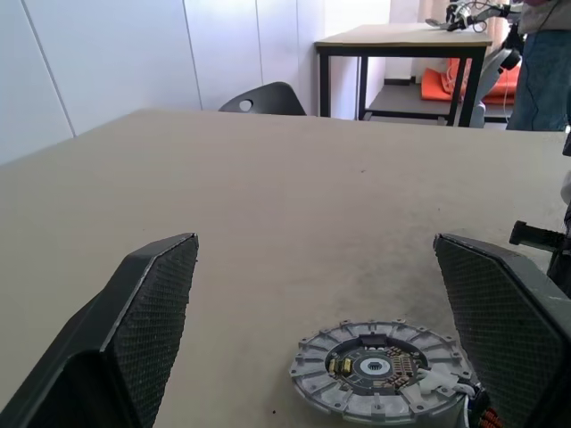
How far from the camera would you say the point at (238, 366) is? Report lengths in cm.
21.9
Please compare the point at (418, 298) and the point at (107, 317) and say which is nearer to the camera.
point at (107, 317)
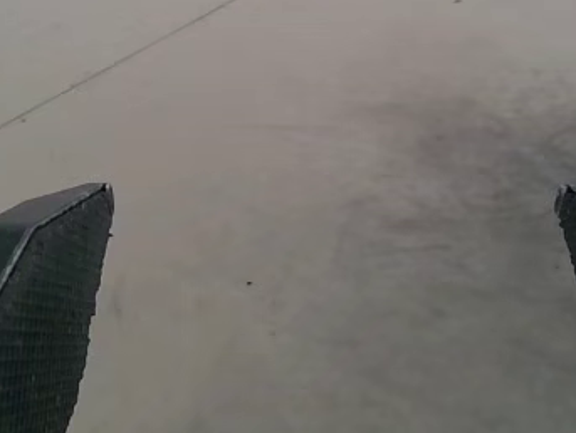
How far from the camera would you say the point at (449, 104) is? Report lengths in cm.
33.7
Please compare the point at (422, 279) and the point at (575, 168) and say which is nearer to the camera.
point at (422, 279)
